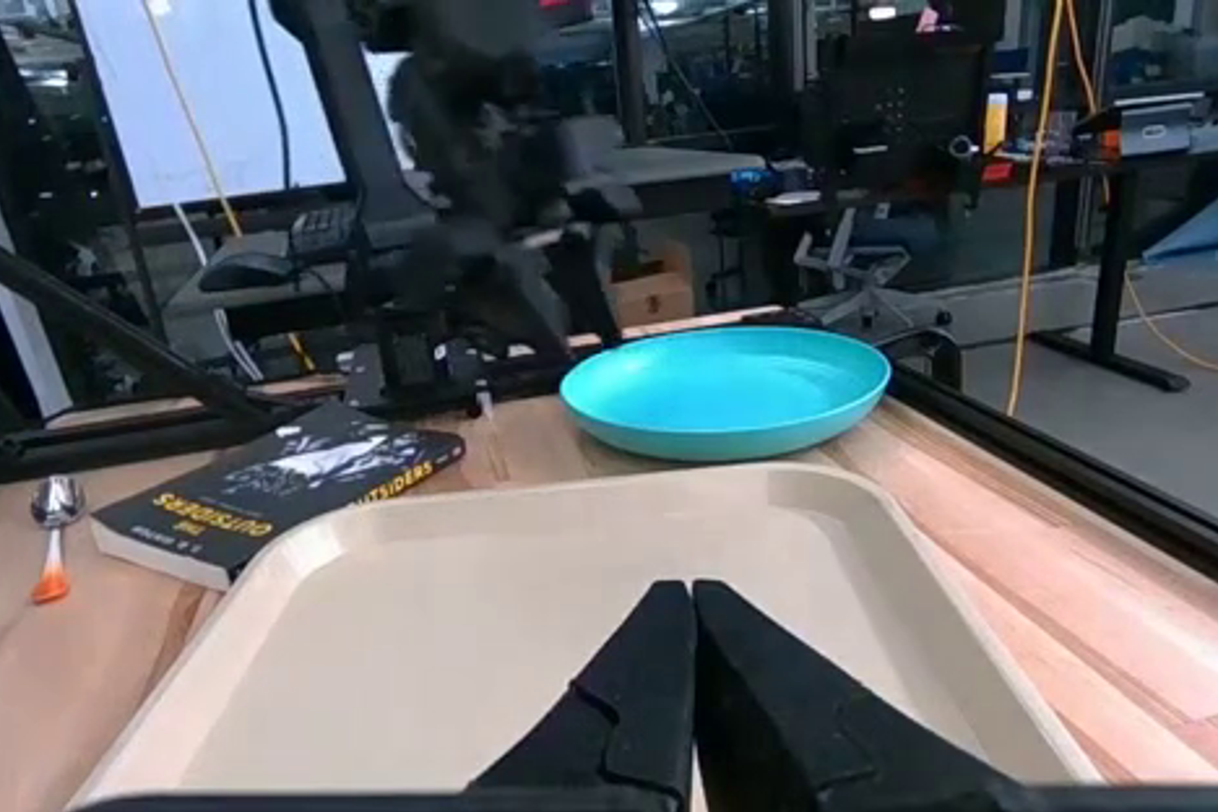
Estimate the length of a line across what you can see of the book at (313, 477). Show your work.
Actual span ≈ 21.2 cm
Edges: (135, 561), (415, 430)
Span in pixels = √((415 - 135)² + (561 - 430)²) = 309 px
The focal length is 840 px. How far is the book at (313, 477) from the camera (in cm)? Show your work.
Distance from the camera = focal length · actual span / span in pixels = 840 · 21.2 / 309 = 57.6 cm
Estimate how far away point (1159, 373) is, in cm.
293.5
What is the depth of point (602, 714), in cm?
6.8
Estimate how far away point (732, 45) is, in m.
3.44
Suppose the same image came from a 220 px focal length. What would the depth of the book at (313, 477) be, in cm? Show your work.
Distance from the camera = focal length · actual span / span in pixels = 220 · 21.2 / 309 = 15.1 cm
